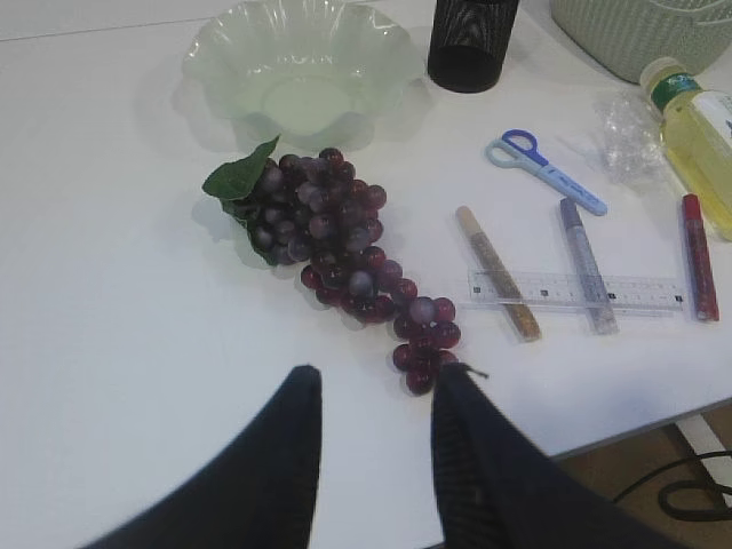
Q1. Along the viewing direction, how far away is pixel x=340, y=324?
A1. 41.2 cm

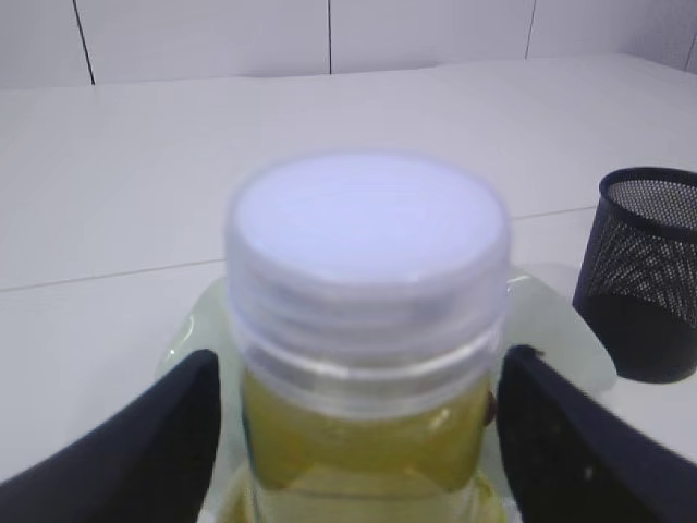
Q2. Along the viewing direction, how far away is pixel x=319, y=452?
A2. 7.6 cm

